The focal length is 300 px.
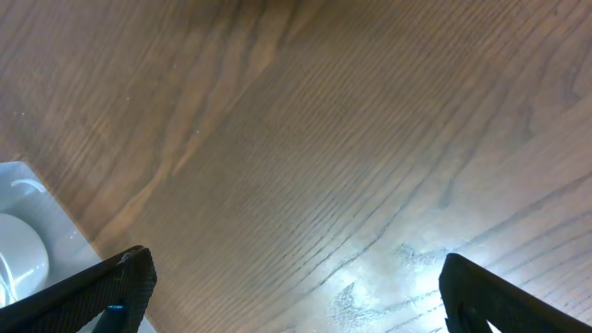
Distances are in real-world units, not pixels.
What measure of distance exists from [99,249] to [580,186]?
431 millimetres

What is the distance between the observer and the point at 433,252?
24.5 centimetres

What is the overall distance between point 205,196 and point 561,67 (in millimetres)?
293

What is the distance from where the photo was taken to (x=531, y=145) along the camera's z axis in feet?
0.715

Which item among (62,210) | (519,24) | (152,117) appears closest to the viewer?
(519,24)

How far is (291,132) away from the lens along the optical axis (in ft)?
0.826

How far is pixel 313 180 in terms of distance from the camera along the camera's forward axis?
0.838ft

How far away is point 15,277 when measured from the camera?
273 mm

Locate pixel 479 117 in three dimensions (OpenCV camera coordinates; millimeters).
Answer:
(139, -35, 222)

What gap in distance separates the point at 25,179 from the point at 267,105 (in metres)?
0.279

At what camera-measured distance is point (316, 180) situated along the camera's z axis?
255 mm

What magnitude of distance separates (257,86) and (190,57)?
66mm

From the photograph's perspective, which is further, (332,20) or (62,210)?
(62,210)

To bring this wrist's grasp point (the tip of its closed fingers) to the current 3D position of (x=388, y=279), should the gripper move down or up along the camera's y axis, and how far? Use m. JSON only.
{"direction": "down", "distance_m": 0.064}

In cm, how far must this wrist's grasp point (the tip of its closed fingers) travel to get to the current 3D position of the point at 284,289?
20.1

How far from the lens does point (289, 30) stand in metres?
0.238

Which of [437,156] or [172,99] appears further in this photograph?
[172,99]

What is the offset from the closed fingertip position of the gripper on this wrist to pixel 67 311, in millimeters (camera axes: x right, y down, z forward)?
(-48, -4, -31)

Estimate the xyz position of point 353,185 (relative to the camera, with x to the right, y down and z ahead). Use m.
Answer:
(0.050, 0.017, 0.249)

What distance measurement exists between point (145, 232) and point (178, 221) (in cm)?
4.0

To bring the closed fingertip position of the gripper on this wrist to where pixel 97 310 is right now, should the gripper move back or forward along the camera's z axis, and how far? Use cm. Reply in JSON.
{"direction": "back", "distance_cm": 2.3}

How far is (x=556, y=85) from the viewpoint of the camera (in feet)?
0.684

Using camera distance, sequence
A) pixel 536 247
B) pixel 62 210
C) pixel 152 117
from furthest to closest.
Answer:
pixel 62 210 → pixel 152 117 → pixel 536 247

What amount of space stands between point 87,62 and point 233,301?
0.874 feet

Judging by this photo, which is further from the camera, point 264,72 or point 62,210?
point 62,210

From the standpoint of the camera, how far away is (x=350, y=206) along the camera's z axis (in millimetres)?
253

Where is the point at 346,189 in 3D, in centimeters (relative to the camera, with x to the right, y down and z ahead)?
(4.4, 2.0, 25.1)
